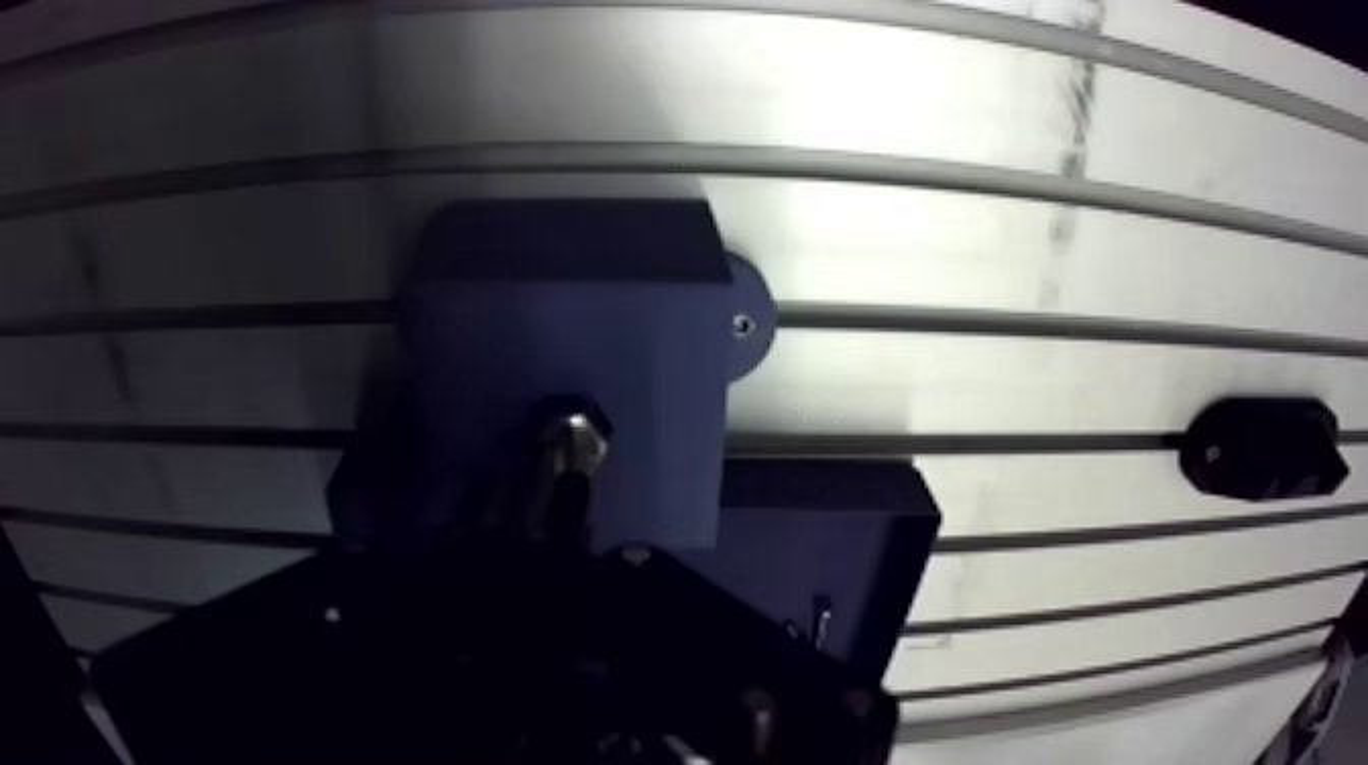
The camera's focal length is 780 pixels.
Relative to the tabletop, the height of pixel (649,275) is 7 cm.
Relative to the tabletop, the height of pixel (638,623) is 15 cm.
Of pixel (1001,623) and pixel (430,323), pixel (1001,623) is lower.
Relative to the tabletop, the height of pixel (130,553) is 0 cm.
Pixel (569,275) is 6 cm above the tabletop.
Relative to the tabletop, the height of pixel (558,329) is 7 cm.
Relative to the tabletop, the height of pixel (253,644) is 16 cm.
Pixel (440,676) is 16 cm above the tabletop.
